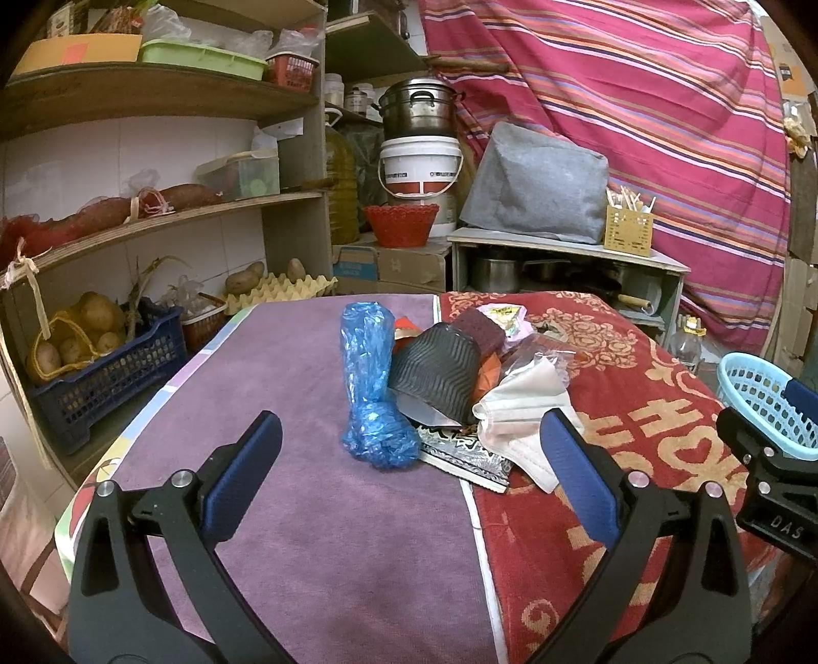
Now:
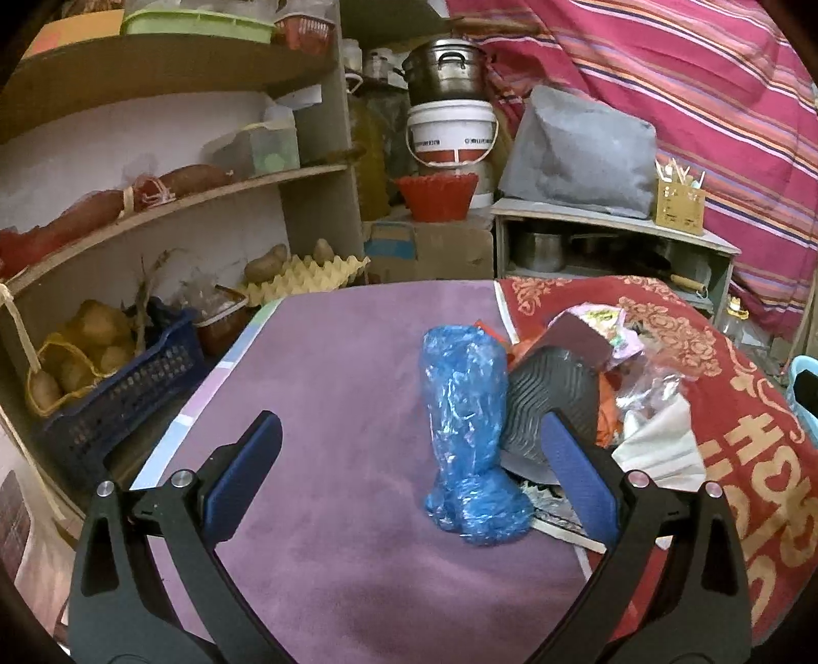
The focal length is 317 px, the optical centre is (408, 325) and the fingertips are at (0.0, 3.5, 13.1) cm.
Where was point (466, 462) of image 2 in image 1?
[362, 393]
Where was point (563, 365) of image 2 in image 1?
[447, 335]
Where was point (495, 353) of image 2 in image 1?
[385, 316]
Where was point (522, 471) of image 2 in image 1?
[416, 415]
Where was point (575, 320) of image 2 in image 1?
[478, 313]
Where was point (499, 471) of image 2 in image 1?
[392, 407]
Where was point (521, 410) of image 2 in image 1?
[412, 365]
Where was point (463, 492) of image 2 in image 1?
[362, 415]
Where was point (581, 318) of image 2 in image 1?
[483, 312]
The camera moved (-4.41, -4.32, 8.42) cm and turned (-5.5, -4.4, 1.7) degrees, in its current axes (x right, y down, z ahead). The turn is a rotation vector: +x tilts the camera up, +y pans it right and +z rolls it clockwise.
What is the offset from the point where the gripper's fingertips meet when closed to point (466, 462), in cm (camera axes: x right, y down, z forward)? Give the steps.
Match in image 1: (362, 393)
Lens distortion: too large to triangulate
Depth by eye ≈ 15.1 cm
Right of the camera ≈ 3.0 cm
Down from the camera ≈ 7.1 cm
From the fingertips = (right, down, depth) − fingertips = (3.0, 7.1, 15.1) − (0.0, 3.5, 13.1) = (3.0, 3.6, 2.0) cm
If I closed now, would that point be between the fingertips? no
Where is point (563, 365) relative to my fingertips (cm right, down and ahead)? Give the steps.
Match in image 1: (447, 335)
Lens distortion: too large to triangulate
Depth by eye ≈ 17.6 cm
Right of the camera ≈ 9.5 cm
Down from the camera ≈ 2.5 cm
From the fingertips = (right, down, depth) − fingertips = (9.5, 2.5, 17.6) − (0.0, 3.5, 13.1) = (9.5, -1.0, 4.5) cm
If I closed now, would that point be between the fingertips? no
